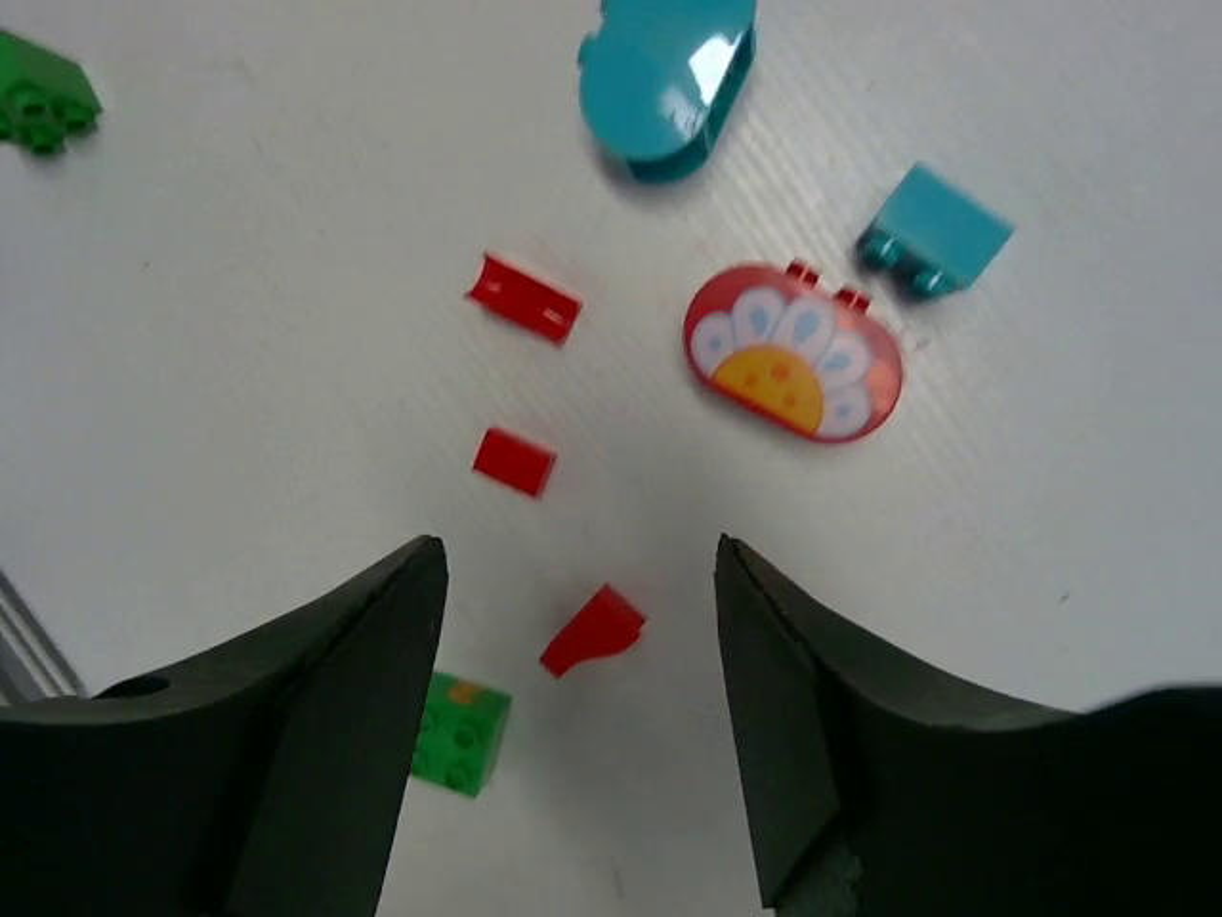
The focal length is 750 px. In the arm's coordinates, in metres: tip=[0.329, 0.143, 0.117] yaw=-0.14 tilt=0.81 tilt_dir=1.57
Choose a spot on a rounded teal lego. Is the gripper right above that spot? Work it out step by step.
Rounded teal lego: pixel (663, 65)
Going straight down, the gripper lands at: (640, 492)
Error right in the picture ≈ 0.010 m
Error up in the picture ≈ 0.123 m
Picture right, in the arm's axes = (cos(yaw), sin(yaw)) = (cos(-0.14), sin(-0.14)) = (0.990, -0.140)
Picture up, in the arm's axes = (-sin(yaw), cos(yaw)) = (0.140, 0.990)
Move = error right × picture right + error up × picture up = 0.010 × (0.990, -0.140) + 0.123 × (0.140, 0.990) = (0.027, 0.120) m
New position = tip + move = (0.329, 0.143) + (0.027, 0.120) = (0.356, 0.263) m
Length of the move = √(0.027² + 0.120²) = 0.123 m
Lined up (within 0.02 m)? 0.123 ≥ 0.02, so no
